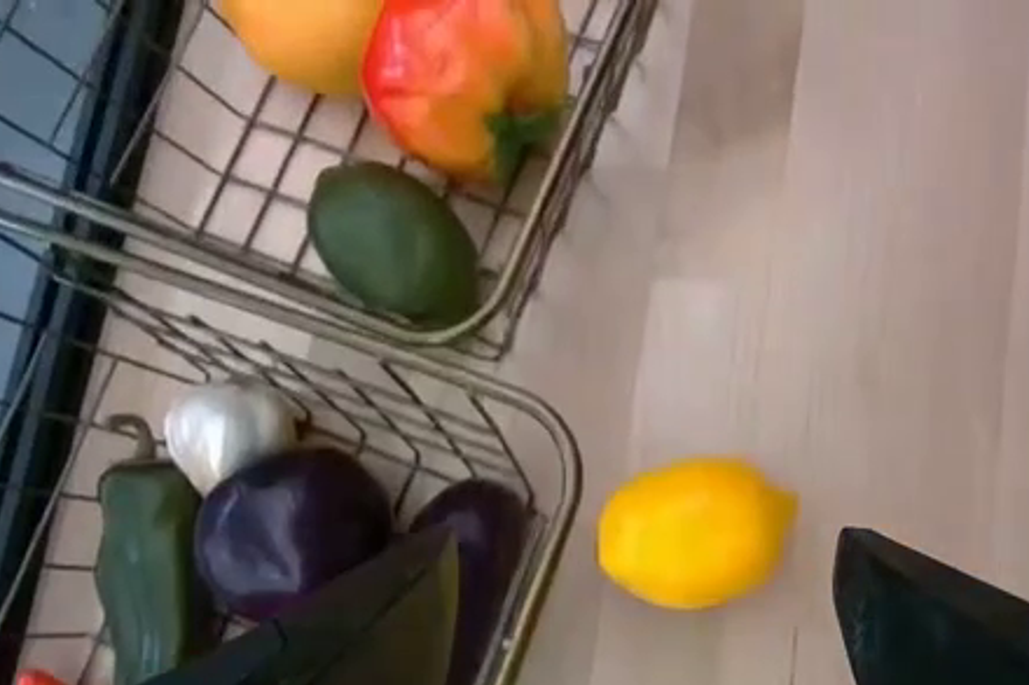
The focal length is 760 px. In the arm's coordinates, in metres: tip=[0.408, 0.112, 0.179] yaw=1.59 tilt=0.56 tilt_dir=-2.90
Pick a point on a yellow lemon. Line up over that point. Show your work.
Yellow lemon: at (695, 522)
Going straight down, the gripper lands at: (678, 570)
Offset right in the picture ≈ 0.005 m
Offset up in the picture ≈ 0.015 m
Picture right, in the arm's axes = (cos(yaw), sin(yaw)) = (cos(1.59), sin(1.59)) = (-0.019, 1.000)
Picture up, in the arm's axes = (-sin(yaw), cos(yaw)) = (-1.000, -0.019)
Move = offset right × picture right + offset up × picture up = 0.005 × (-0.019, 1.000) + 0.015 × (-1.000, -0.019) = (-0.015, 0.005) m
New position = tip + move = (0.408, 0.112) + (-0.015, 0.005) = (0.393, 0.117) m
Distance to move = √((-0.015)² + 0.005²) = 0.016 m
Lined up before moving (within 0.02 m)? 0.016 < 0.02, so yes
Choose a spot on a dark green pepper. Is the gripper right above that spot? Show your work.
Dark green pepper: at (153, 597)
Going straight down, the gripper lands at: (678, 570)
Offset right in the picture ≈ -0.193 m
Offset up in the picture ≈ -0.009 m
Picture right, in the arm's axes = (cos(yaw), sin(yaw)) = (cos(1.59), sin(1.59)) = (-0.019, 1.000)
Picture up, in the arm's axes = (-sin(yaw), cos(yaw)) = (-1.000, -0.019)
Move = offset right × picture right + offset up × picture up = -0.193 × (-0.019, 1.000) + (-0.009) × (-1.000, -0.019) = (0.013, -0.193) m
New position = tip + move = (0.408, 0.112) + (0.013, -0.193) = (0.421, -0.081) m
Distance to move = √(0.013² + (-0.193)²) = 0.193 m
Lined up (within 0.02 m)? 0.193 ≥ 0.02, so no
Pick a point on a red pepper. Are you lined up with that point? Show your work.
Red pepper: at (466, 57)
Going straight down, the gripper lands at: (678, 570)
Offset right in the picture ≈ -0.067 m
Offset up in the picture ≈ 0.172 m
Picture right, in the arm's axes = (cos(yaw), sin(yaw)) = (cos(1.59), sin(1.59)) = (-0.019, 1.000)
Picture up, in the arm's axes = (-sin(yaw), cos(yaw)) = (-1.000, -0.019)
Move = offset right × picture right + offset up × picture up = -0.067 × (-0.019, 1.000) + 0.172 × (-1.000, -0.019) = (-0.171, -0.070) m
New position = tip + move = (0.408, 0.112) + (-0.171, -0.070) = (0.237, 0.042) m
Distance to move = √((-0.171)² + (-0.070)²) = 0.185 m
Lined up (within 0.02 m)? 0.185 ≥ 0.02, so no
